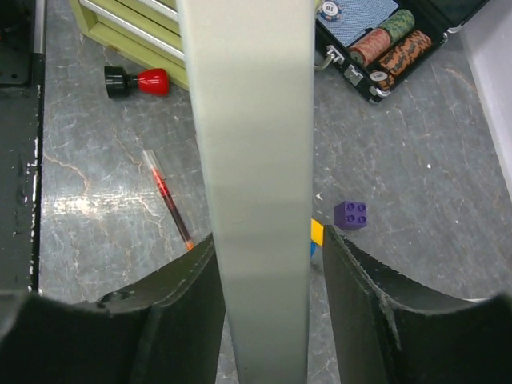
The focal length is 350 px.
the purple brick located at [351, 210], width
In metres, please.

0.044 m

